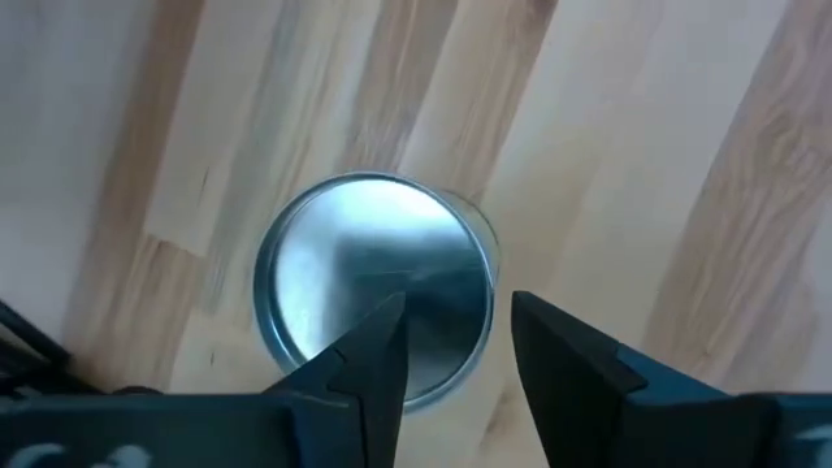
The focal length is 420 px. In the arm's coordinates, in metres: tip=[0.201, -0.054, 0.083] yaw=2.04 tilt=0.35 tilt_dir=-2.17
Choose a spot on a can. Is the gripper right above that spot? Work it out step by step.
Can: at (375, 281)
Going straight down, the gripper lands at: (461, 305)
Gap right in the picture ~ -0.024 m
Gap up in the picture ~ 0.006 m
Picture right, in the arm's axes = (cos(yaw), sin(yaw)) = (cos(2.04), sin(2.04)) = (-0.452, 0.892)
Picture up, in the arm's axes = (-sin(yaw), cos(yaw)) = (-0.892, -0.452)
Move = gap right * picture right + gap up * picture up = -0.024 * (-0.452, 0.892) + 0.006 * (-0.892, -0.452) = (0.005, -0.024) m
Target = tip + move = (0.201, -0.054) + (0.005, -0.024) = (0.206, -0.078) m
Distance to move = sqrt(0.005**2 + (-0.024)**2) = 0.025 m
Lined up (within 0.02 m)? 0.025 >= 0.02, so no
